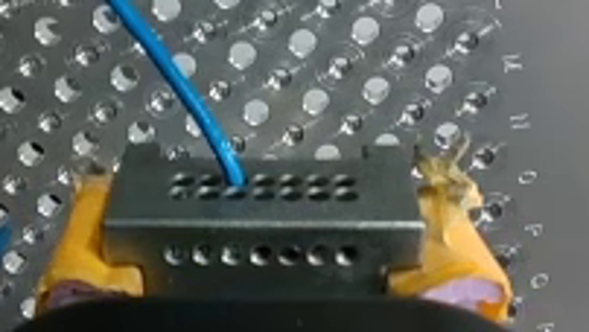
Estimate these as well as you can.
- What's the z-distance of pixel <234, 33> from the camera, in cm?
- ~27.9cm
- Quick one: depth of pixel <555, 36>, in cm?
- ~27.5cm
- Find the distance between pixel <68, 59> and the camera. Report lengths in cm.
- ~28.5cm
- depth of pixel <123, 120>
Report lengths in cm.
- ~29.3cm
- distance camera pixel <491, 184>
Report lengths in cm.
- ~29.7cm
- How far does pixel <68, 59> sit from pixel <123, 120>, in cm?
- ~2.7cm
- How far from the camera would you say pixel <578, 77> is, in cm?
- ~28.0cm
